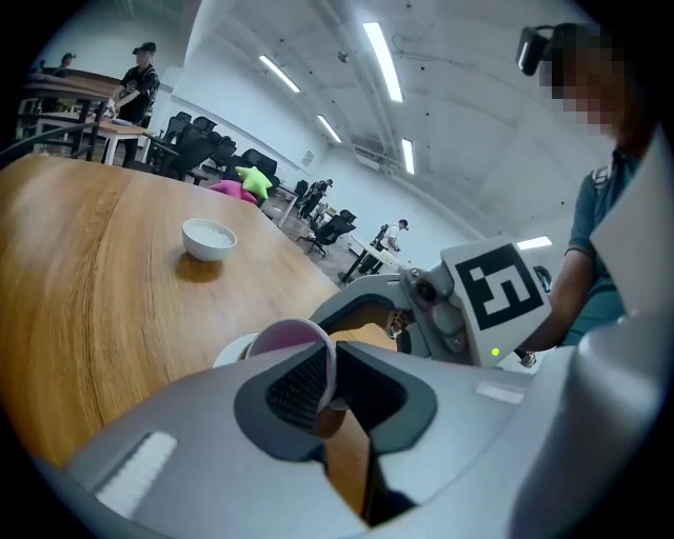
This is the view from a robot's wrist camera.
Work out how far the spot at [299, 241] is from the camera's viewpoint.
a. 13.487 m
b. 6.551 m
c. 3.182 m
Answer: c. 3.182 m
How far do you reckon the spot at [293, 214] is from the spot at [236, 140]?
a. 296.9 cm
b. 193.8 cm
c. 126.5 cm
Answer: a. 296.9 cm
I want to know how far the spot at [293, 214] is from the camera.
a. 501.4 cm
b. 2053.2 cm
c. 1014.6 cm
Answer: a. 501.4 cm
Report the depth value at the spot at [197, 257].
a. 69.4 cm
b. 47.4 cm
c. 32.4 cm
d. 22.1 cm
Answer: d. 22.1 cm
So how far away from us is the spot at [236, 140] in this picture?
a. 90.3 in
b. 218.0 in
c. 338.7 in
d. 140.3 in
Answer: d. 140.3 in
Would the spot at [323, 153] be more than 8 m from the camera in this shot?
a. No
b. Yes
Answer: a. No
